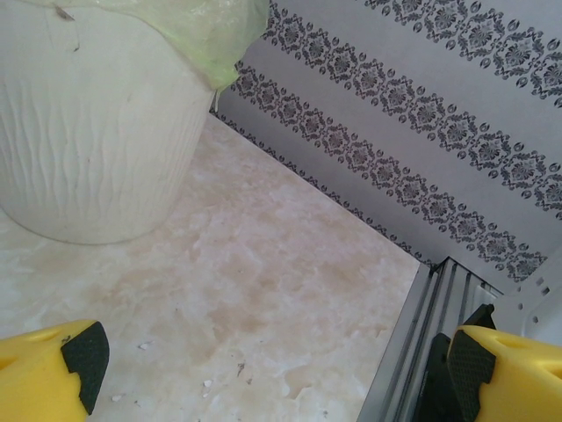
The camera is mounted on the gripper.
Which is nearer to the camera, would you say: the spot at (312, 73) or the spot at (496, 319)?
spot at (496, 319)

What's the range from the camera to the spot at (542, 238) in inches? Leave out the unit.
22.5

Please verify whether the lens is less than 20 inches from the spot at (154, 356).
Yep

